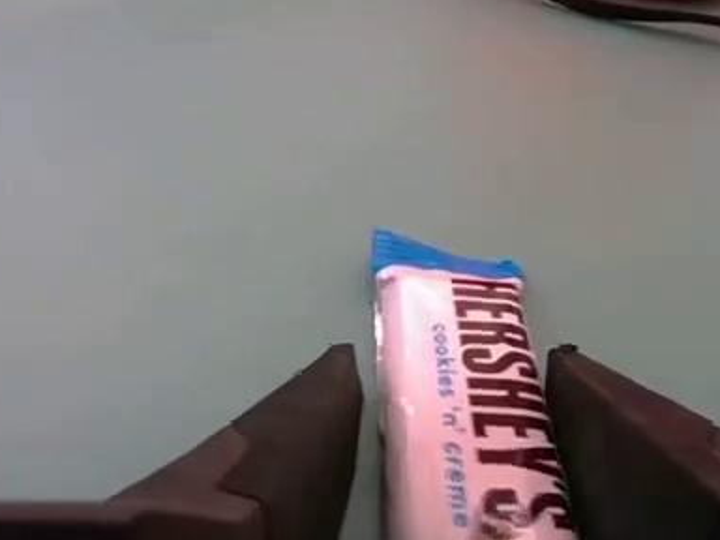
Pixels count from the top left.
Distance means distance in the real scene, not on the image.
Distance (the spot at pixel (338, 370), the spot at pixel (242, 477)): 3.5 cm
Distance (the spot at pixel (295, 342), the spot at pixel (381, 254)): 2.5 cm
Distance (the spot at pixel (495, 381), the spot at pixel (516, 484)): 1.9 cm
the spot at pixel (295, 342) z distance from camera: 11.9 cm
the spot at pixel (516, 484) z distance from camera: 9.1 cm
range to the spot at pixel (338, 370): 9.6 cm
